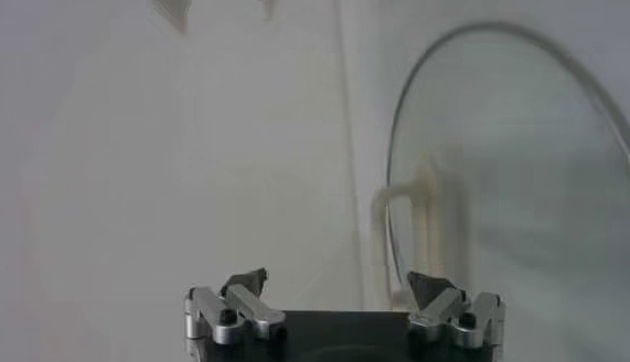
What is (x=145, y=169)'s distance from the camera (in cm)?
51.3

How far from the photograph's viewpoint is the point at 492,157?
22.5 centimetres

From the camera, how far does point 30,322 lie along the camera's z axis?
51.3cm

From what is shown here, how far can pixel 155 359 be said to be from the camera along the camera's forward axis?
0.543 m

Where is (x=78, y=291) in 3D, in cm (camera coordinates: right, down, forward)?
(-33.7, 15.8, 51.8)

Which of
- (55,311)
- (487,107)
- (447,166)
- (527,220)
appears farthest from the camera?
(55,311)

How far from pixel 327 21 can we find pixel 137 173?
345 millimetres

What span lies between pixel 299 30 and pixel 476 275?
412 mm

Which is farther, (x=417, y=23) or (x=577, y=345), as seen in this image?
(x=417, y=23)

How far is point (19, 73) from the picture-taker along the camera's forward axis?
46.5 centimetres

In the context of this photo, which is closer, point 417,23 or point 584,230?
point 584,230

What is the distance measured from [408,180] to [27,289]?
1.767 ft

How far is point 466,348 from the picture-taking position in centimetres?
14.1

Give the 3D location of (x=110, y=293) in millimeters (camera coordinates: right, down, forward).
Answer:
(-295, 162, 524)

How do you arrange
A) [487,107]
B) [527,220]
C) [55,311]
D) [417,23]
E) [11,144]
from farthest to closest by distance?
[55,311] > [11,144] > [417,23] > [487,107] > [527,220]

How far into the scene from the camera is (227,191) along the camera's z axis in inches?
21.00

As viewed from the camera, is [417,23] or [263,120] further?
[263,120]

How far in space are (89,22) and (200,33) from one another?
0.136 metres

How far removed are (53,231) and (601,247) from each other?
1.972ft

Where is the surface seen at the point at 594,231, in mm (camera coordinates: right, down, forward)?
(130, 23, 163)

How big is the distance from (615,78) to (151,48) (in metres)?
0.510

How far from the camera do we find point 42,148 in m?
0.487

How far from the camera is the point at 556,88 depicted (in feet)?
0.564
